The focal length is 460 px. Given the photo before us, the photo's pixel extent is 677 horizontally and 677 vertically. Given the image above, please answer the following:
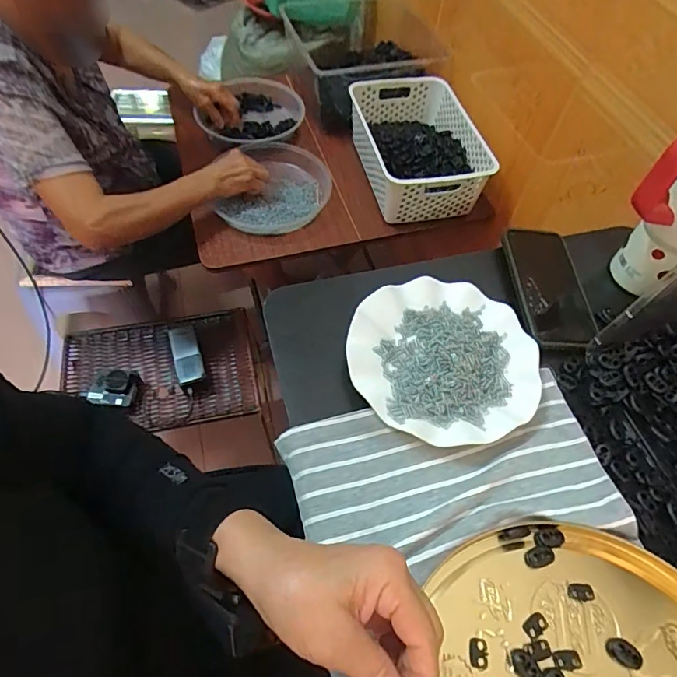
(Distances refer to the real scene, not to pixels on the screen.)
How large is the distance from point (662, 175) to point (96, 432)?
20.76 inches

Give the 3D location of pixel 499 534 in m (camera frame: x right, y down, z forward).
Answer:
(0.133, 0.161, 0.381)

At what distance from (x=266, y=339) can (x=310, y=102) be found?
58.3 cm

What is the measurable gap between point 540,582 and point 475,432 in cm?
12.5

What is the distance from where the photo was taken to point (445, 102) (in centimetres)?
96.6

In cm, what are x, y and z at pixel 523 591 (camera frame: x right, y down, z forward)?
(14.4, 19.8, 36.0)

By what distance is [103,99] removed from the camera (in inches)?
36.52

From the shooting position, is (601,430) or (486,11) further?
(486,11)

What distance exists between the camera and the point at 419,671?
254mm

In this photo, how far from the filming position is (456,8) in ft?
3.028

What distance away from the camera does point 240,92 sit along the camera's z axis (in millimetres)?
1086

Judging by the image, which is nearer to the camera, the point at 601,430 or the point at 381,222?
the point at 601,430

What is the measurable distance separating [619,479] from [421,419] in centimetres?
18.7

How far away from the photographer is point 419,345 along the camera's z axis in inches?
18.59

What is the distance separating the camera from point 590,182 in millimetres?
696

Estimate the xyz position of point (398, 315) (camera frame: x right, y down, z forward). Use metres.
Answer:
(0.062, -0.024, 0.483)

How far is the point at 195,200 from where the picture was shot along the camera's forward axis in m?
0.804

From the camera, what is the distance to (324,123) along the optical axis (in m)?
1.089

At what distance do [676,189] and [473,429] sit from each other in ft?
1.007

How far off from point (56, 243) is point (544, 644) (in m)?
1.005

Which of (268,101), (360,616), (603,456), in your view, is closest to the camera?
(360,616)

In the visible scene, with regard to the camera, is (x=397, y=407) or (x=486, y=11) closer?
(x=397, y=407)

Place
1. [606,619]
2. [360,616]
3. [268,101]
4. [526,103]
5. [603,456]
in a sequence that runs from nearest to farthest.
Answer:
[360,616] < [606,619] < [603,456] < [526,103] < [268,101]
